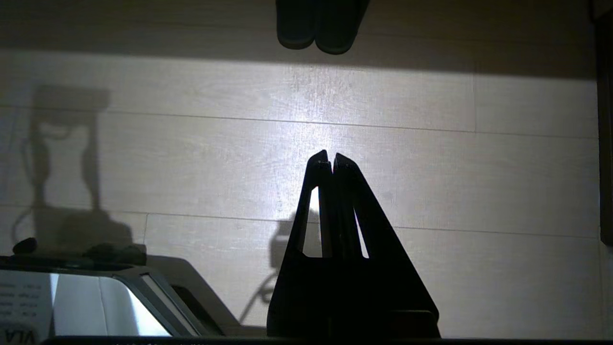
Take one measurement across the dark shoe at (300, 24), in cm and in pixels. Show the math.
Physical span ~ 7.7 cm
Endpoints: (277, 24), (315, 24)
Span in pixels = 315 - 277 = 38 px
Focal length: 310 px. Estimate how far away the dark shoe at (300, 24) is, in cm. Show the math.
Distance from the camera = focal length * physical span / span in pixels = 310 * 7.7 / 38 = 62.8 cm
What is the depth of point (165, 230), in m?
0.586
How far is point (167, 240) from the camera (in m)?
0.584
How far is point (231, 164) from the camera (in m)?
0.602
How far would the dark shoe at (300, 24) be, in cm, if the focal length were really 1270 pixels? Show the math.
Distance from the camera = focal length * physical span / span in pixels = 1270 * 7.7 / 38 = 257.3 cm
